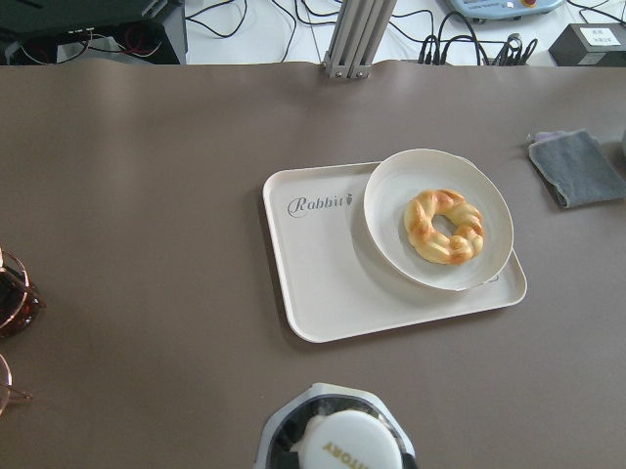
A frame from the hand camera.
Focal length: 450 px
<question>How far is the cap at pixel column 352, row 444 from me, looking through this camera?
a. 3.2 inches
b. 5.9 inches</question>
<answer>b</answer>
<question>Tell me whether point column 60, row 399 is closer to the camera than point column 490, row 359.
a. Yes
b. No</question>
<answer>a</answer>
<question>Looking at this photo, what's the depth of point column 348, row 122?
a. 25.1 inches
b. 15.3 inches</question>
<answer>a</answer>
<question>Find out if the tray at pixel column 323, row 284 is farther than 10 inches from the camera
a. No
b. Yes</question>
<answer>b</answer>
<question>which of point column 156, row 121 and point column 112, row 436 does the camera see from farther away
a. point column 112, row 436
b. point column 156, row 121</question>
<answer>b</answer>
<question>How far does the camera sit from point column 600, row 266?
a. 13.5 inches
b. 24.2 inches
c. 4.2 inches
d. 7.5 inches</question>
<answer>b</answer>
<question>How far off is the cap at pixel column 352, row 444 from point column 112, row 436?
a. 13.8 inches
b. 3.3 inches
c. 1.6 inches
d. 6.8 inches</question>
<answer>a</answer>
